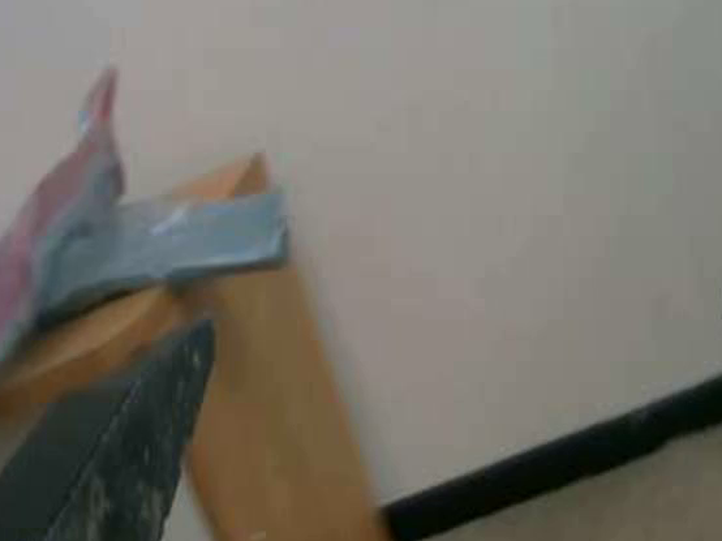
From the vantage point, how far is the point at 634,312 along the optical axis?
0.781 m

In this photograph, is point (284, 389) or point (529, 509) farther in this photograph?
point (529, 509)

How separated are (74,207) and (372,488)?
1.643 feet

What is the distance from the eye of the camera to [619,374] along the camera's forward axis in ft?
2.652

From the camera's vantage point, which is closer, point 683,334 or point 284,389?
point 284,389

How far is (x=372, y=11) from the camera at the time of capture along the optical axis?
2.248 feet

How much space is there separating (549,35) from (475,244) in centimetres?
20.0

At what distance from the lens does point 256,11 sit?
69.2 centimetres

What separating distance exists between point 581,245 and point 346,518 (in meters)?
0.366

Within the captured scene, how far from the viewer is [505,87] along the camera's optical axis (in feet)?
2.305

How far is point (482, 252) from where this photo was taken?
0.764m

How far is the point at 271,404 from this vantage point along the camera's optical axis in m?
0.571

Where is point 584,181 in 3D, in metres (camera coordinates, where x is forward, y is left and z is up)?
(0.732, -0.264, 0.079)

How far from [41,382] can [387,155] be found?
1.413ft

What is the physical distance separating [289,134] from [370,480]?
1.168 feet

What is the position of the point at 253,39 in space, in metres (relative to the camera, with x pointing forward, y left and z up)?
(0.700, 0.115, 0.188)

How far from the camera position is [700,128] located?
2.312 ft

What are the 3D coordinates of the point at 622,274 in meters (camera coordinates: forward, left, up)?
(0.765, -0.324, -0.003)

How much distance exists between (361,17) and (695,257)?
46.1cm

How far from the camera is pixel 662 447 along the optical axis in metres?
0.824
